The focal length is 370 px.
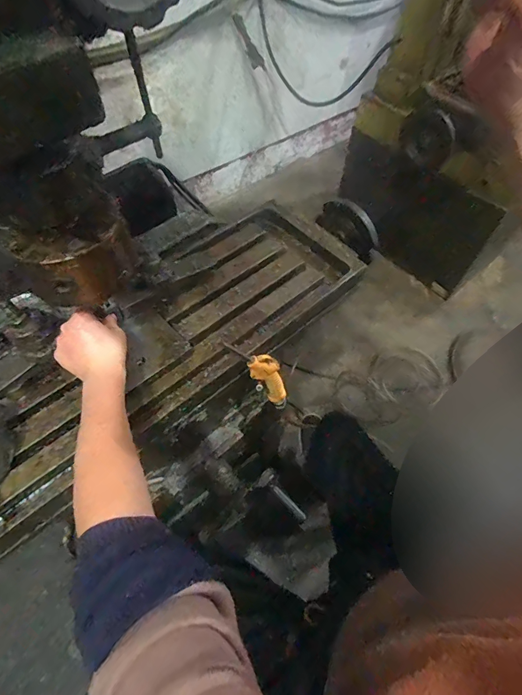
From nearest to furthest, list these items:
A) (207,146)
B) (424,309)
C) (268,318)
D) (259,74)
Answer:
(268,318) < (424,309) < (259,74) < (207,146)

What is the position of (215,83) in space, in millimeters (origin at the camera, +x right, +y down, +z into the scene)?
(-222, -1302, 1844)

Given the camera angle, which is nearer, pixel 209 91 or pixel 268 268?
pixel 268 268

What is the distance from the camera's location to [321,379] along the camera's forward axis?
4.827 feet

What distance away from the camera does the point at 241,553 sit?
634mm

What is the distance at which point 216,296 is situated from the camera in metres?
0.614

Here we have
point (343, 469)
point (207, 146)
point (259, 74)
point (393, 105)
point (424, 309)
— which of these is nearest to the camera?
point (343, 469)

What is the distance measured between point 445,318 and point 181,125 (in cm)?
160.6

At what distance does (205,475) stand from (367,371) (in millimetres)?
1041

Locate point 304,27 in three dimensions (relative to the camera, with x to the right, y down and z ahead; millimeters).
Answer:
(213, -1574, 1837)

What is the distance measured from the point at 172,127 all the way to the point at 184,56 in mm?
307

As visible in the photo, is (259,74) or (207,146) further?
(207,146)

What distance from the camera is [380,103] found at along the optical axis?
1.478m

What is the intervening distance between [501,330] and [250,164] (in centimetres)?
165.4

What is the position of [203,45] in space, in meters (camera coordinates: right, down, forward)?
(-0.260, -1.375, 1.699)

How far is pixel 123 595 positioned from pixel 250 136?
233.3 cm

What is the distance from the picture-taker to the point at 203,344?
567 mm

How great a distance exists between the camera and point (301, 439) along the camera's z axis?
1.132m

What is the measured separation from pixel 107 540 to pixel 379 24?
2360 mm

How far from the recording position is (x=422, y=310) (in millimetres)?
1690

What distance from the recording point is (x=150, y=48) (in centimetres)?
163.9

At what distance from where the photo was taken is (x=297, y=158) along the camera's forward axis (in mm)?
2347

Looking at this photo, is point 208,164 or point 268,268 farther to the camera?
point 208,164
